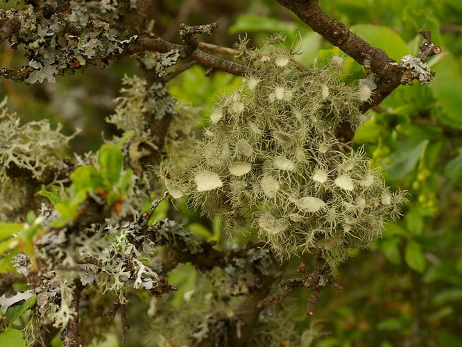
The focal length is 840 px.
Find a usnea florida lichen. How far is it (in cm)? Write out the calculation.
Pixel: (287, 162)
Edge pixels: (223, 97), (368, 241)
Size in pixels = √((368 - 223)² + (241 - 97)²) = 204 px
Real size ≈ 5.9 cm
Depth = focal length · real size / size in pixels = 840 · 5.9 / 204 = 24.3 cm
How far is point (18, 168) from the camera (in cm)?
29.6
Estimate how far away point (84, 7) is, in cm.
25.0
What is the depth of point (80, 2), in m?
0.25
